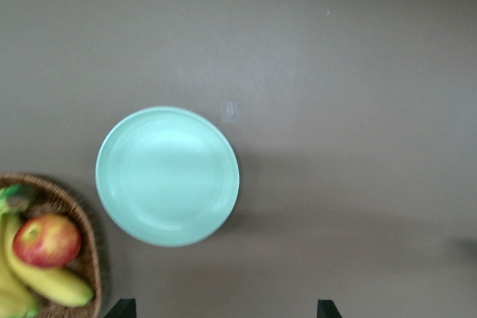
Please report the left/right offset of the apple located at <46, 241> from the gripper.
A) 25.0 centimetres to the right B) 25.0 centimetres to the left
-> B) 25.0 centimetres to the left
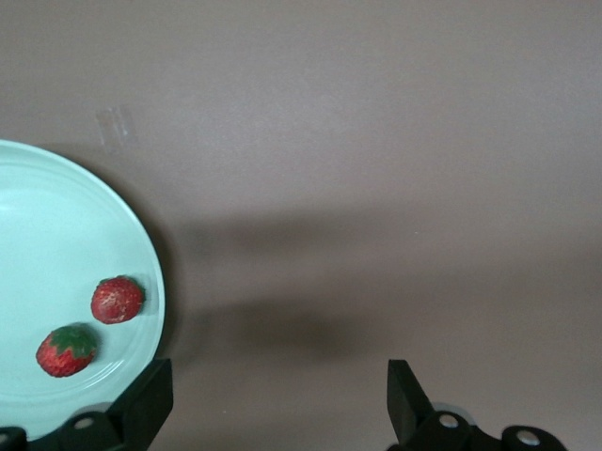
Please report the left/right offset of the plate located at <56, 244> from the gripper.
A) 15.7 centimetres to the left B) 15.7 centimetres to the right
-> A) 15.7 centimetres to the left
